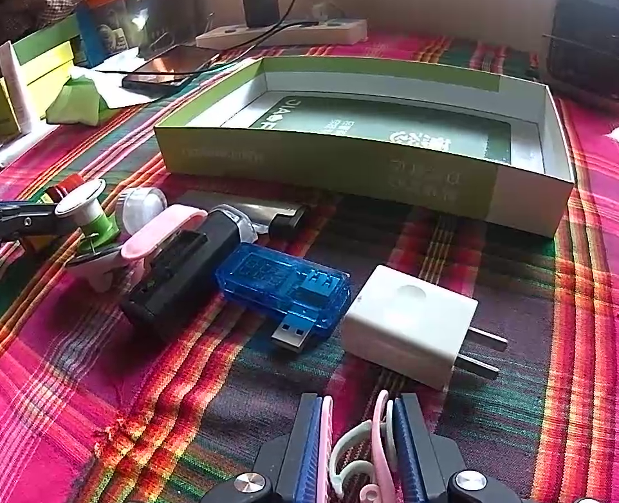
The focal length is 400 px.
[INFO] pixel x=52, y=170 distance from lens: 12.4 inches
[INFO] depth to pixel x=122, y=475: 4.5 inches
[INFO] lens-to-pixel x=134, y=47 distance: 23.6 inches
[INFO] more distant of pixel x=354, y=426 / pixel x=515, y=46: pixel x=515, y=46
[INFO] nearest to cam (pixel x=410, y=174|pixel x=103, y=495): pixel x=103, y=495
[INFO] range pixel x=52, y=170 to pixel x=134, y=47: 16.3 inches
